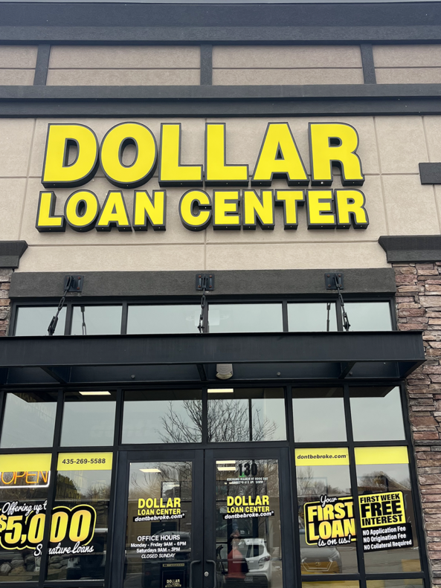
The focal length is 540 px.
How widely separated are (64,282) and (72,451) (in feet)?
7.85

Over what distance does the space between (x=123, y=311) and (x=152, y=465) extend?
7.22ft

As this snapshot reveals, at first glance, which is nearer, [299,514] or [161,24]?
[299,514]

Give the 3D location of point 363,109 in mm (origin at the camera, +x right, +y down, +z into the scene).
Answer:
(2404, -3108, 8885)

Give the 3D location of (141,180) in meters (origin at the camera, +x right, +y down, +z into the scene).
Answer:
(-1.25, -1.81, 8.60)

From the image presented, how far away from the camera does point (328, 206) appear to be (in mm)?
8353

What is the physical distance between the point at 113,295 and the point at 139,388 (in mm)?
1419

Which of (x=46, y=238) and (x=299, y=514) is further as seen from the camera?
(x=46, y=238)

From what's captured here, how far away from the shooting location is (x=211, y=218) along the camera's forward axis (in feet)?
27.6

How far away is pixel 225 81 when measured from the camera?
923 centimetres

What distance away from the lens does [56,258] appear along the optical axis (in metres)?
8.28

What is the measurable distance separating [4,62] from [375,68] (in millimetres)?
6431

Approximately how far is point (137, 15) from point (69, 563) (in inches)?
339

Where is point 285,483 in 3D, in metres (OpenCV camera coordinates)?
(0.85, 2.48, 7.17)

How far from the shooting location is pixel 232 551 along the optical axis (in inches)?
273

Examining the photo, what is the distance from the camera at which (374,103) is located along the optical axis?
29.2ft

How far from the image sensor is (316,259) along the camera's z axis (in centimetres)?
817

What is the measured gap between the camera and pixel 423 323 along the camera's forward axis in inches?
306

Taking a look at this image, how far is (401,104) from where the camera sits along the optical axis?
887 cm

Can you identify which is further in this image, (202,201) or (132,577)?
(202,201)

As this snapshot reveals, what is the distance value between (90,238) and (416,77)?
6.15m
